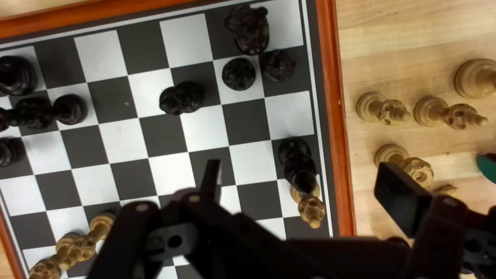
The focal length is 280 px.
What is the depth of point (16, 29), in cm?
25.6
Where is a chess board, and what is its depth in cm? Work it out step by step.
Pixel: (111, 161)
Opposite edges: (20, 152), (326, 113)
Size in pixels = sqrt((326 - 20)^2 + (152 - 113)^2) = 308 px
True size ≈ 29.6 cm
Distance = focal length * true size / size in pixels = 280 * 29.6 / 308 = 26.9 cm
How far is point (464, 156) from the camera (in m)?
0.276
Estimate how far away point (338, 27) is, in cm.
25.6
